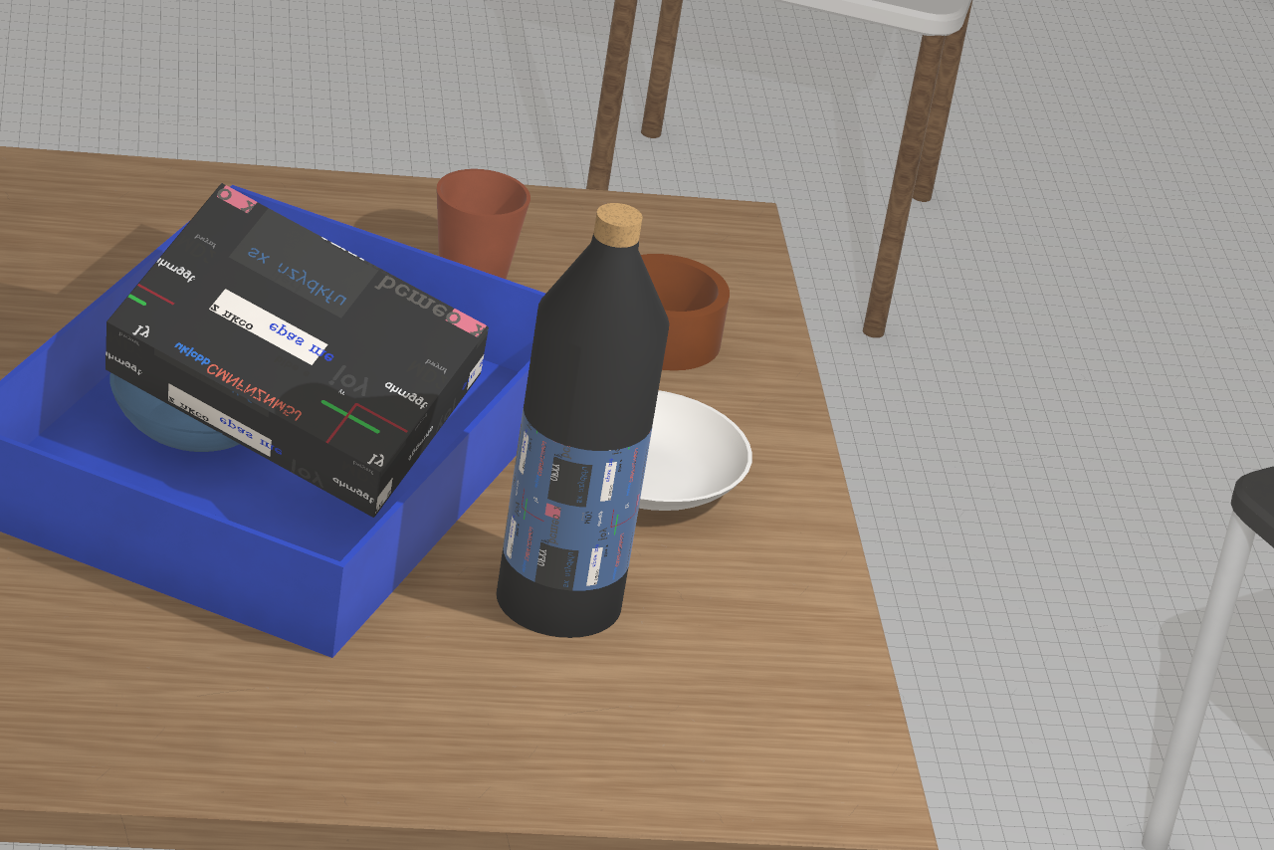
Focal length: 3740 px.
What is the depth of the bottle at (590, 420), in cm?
250.3
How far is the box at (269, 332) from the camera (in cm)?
264.9
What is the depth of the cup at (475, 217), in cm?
288.0
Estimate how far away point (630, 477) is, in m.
2.51
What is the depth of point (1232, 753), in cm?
411.8
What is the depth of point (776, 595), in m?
2.65
